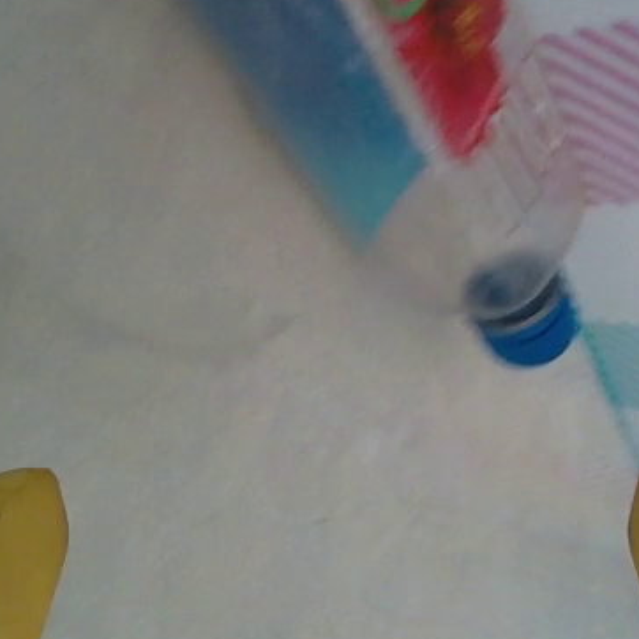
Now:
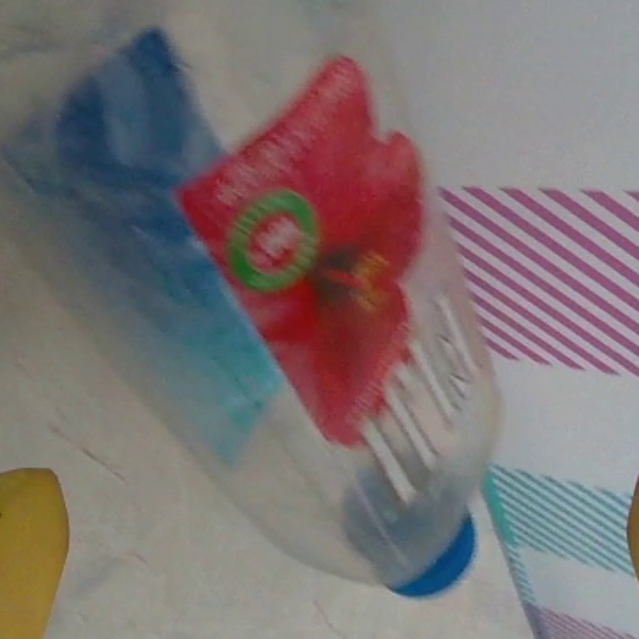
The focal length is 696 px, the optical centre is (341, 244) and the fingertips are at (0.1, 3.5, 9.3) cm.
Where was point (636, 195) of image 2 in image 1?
out of view
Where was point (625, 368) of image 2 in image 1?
out of view
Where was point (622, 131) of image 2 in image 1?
out of view
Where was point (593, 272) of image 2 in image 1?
out of view
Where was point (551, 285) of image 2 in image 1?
[632, 120]
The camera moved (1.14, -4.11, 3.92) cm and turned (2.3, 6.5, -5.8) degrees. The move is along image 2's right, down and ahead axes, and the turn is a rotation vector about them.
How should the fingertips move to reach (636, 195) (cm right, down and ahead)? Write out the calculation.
In image 1: out of view, so can't triangulate
Depth by eye ≈ 19.7 cm
Right of the camera = (x − centre x) × depth / focal length = (636 − 341) × 19.7 / 696 = 8.3 cm
Down from the camera = (y − centre y) × depth / focal length = (195 − 244) × 19.7 / 696 = -1.4 cm
From the fingertips = (right, down, depth) − fingertips = (8.3, -1.4, 19.7) − (0.1, 3.5, 9.3) = (8.2, -4.9, 10.4) cm
Between the fingers? no
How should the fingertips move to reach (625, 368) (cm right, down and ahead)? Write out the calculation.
In image 1: out of view, so can't triangulate
Depth by eye ≈ 25.0 cm
Right of the camera = (x − centre x) × depth / focal length = (625 − 341) × 25.0 / 696 = 10.2 cm
Down from the camera = (y − centre y) × depth / focal length = (368 − 244) × 25.0 / 696 = 4.5 cm
From the fingertips = (right, down, depth) − fingertips = (10.2, 4.5, 25.0) − (0.1, 3.5, 9.3) = (10.1, 1.0, 15.7) cm
Between the fingers? no
